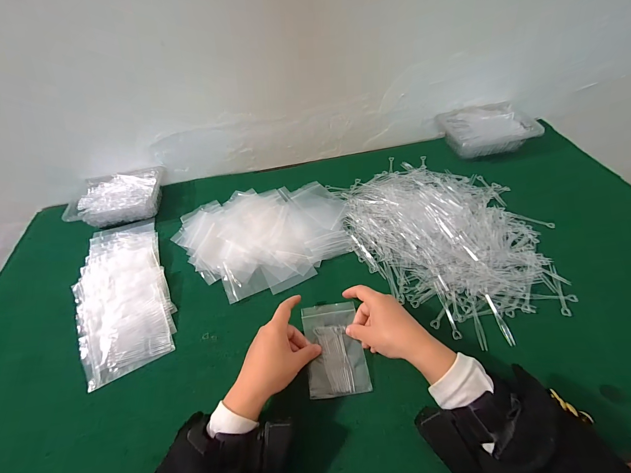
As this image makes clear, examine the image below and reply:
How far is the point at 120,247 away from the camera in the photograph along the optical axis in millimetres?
538

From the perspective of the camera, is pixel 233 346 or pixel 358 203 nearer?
pixel 233 346

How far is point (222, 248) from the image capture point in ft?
1.675

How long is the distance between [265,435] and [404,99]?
2.066 ft

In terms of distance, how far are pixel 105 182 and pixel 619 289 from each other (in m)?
0.959

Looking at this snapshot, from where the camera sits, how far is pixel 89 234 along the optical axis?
22.20 inches

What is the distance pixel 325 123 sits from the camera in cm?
62.2

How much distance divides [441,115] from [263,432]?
26.62 inches

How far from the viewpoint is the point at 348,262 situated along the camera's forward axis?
1.606 ft

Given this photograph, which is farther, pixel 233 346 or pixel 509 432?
pixel 233 346

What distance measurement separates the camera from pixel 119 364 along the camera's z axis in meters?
0.412

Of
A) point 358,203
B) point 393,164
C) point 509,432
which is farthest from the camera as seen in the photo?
point 393,164

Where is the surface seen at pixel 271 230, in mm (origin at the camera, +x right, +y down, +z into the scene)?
(-82, -10, 527)

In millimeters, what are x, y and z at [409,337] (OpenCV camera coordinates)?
(112, 121, 341)

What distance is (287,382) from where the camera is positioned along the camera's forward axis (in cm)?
33.7

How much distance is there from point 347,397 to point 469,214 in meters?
0.360

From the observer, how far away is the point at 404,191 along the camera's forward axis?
1.819 feet

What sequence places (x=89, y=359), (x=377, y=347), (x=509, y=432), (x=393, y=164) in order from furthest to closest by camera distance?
1. (x=393, y=164)
2. (x=89, y=359)
3. (x=377, y=347)
4. (x=509, y=432)

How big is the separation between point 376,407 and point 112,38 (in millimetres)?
866

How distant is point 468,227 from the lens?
484mm

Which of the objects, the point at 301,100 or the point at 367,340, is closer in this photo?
the point at 367,340

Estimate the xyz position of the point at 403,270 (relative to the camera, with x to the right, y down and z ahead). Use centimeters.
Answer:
(14.5, 5.6, 46.7)

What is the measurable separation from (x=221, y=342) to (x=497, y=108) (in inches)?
29.14
